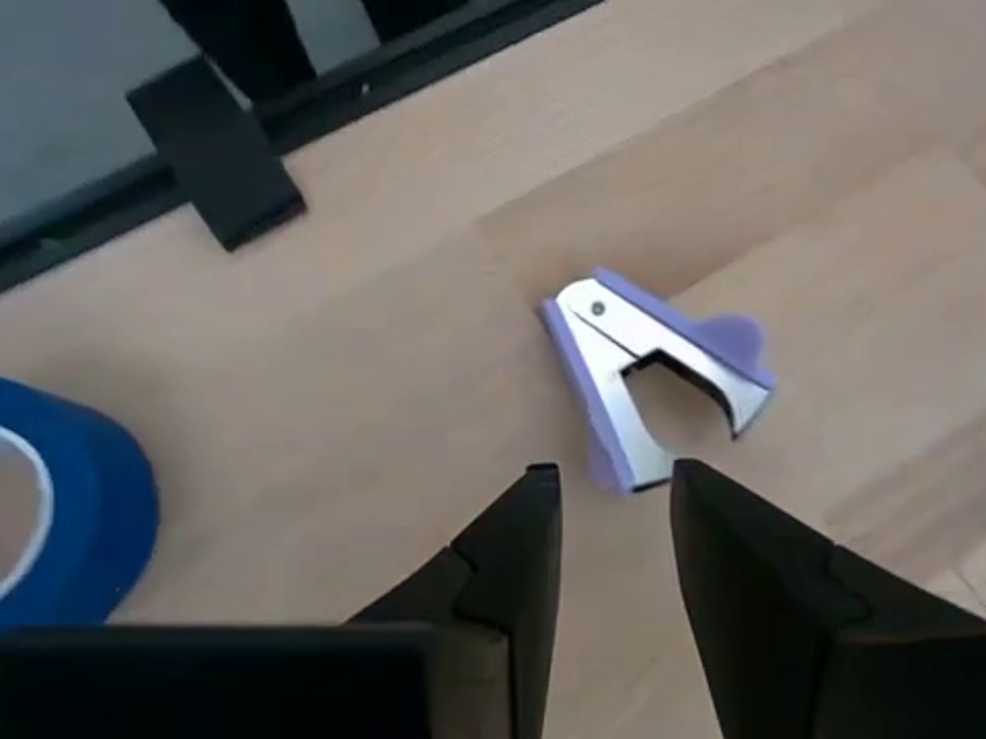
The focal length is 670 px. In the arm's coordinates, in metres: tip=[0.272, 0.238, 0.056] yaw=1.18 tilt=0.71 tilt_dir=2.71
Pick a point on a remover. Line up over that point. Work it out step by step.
Remover: at (609, 376)
Where the gripper would land: (584, 528)
Offset right in the picture ≈ 0.004 m
Offset up in the picture ≈ 0.032 m
Picture right, in the arm's axes = (cos(yaw), sin(yaw)) = (cos(1.18), sin(1.18)) = (0.381, 0.925)
Picture up, in the arm's axes = (-sin(yaw), cos(yaw)) = (-0.925, 0.381)
Move = offset right × picture right + offset up × picture up = 0.004 × (0.381, 0.925) + 0.032 × (-0.925, 0.381) = (-0.028, 0.016) m
Target = tip + move = (0.272, 0.238) + (-0.028, 0.016) = (0.244, 0.254) m
Distance to move = √((-0.028)² + 0.016²) = 0.032 m
Lined up to begin with (within 0.02 m)? 0.032 ≥ 0.02, so no
